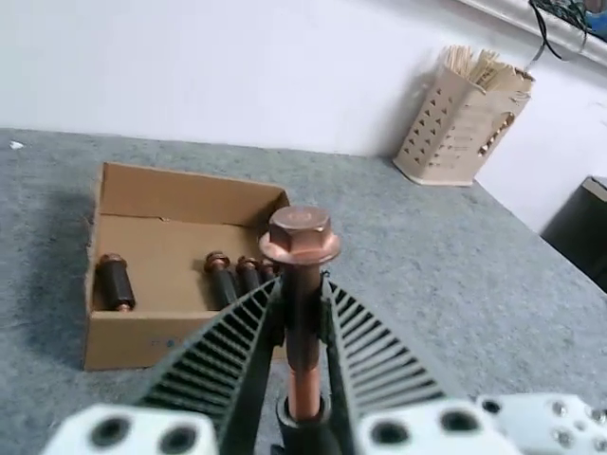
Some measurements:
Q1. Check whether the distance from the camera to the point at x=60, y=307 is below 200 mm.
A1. Nope

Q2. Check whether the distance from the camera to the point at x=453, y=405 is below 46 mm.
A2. Nope

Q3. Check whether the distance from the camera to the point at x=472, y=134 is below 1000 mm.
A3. Yep

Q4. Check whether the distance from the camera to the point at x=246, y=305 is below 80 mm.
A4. Nope

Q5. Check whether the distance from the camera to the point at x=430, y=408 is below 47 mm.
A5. Nope

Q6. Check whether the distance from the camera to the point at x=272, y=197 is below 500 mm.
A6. Yep

